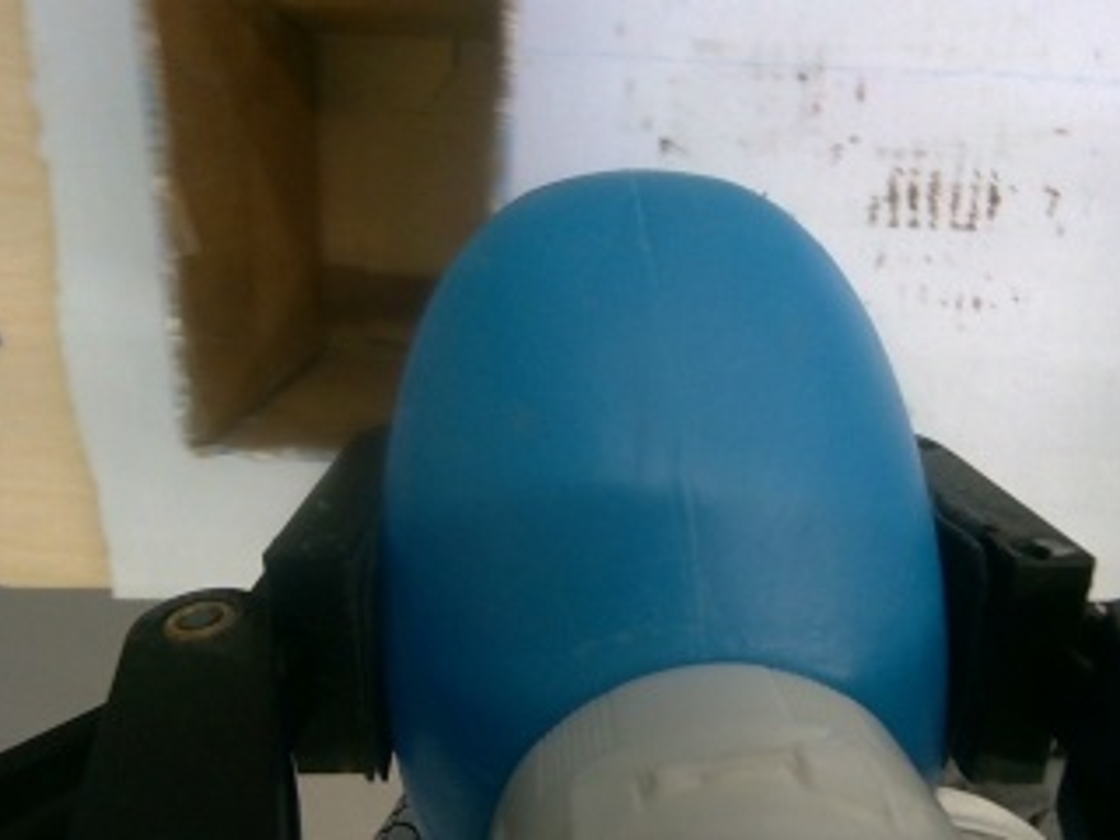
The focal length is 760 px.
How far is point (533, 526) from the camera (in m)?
0.070
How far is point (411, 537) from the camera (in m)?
0.076
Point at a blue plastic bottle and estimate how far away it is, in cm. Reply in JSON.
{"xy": [659, 509], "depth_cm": 6.8}
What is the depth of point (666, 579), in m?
0.066
